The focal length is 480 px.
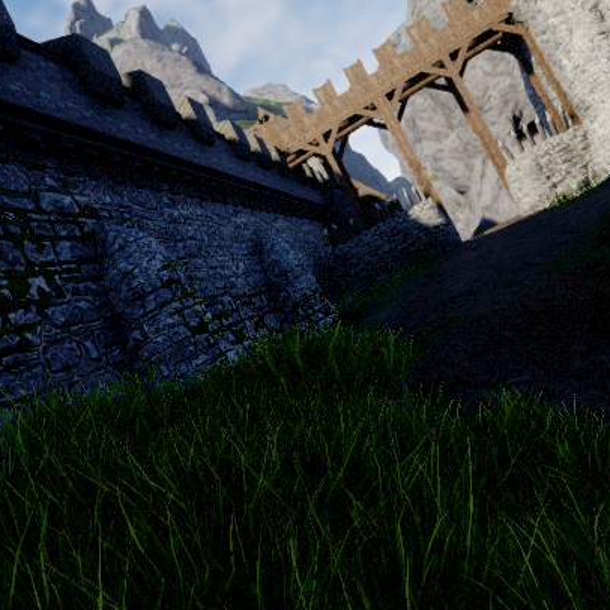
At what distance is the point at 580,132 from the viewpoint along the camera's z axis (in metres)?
24.5

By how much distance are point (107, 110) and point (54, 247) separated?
5743 mm

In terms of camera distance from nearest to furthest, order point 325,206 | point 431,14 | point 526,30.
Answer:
point 526,30, point 325,206, point 431,14

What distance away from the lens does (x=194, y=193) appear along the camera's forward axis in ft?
58.5

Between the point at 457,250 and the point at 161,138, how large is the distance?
1420 cm

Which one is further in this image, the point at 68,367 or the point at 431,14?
the point at 431,14

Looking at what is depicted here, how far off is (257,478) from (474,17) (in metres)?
29.4

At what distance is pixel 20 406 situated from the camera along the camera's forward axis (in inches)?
311

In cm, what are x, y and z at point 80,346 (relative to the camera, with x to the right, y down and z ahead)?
(-461, 83, 962)

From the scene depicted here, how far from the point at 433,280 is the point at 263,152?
40.0 feet

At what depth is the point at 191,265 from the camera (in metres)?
15.2

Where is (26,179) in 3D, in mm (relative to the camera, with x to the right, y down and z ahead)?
(-6210, -2794, 10247)

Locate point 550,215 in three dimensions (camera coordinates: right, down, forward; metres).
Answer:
(9.35, -3.47, 18.83)

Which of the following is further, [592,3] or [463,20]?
[463,20]

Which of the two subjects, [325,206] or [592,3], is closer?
[592,3]

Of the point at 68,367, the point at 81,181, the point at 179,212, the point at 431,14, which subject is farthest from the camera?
the point at 431,14

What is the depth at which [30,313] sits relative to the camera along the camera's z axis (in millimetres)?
8866

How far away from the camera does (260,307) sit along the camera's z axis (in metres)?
18.6

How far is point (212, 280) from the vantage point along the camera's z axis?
1604 cm

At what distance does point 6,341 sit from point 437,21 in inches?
2311

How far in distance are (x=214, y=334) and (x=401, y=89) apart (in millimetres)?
21564

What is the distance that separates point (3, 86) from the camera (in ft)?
33.2

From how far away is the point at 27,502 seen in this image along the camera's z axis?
3144 mm
